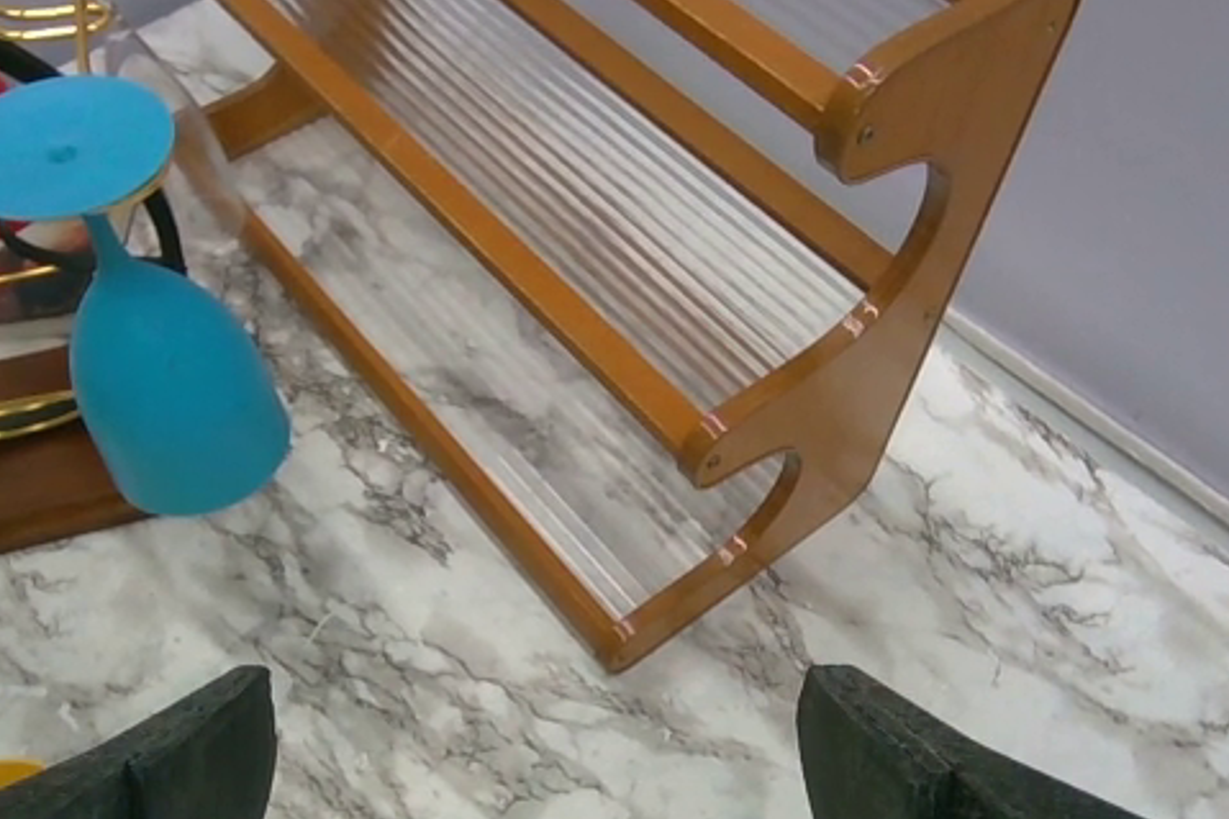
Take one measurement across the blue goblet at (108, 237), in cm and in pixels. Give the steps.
Real span ≈ 17.9 cm
Opposite edges: (22, 85), (253, 491)
Span in the image = √((253 − 22)² + (491 − 85)²) = 467 px
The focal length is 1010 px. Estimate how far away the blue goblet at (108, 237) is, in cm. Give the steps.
Depth = focal length × real span ÷ span in the image = 1010 × 17.9 ÷ 467 = 38.7 cm
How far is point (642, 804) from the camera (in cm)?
49.1
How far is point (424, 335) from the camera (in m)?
0.637
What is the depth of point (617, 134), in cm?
71.9
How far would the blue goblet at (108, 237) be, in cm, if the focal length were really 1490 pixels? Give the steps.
Depth = focal length × real span ÷ span in the image = 1490 × 17.9 ÷ 467 = 57.1 cm
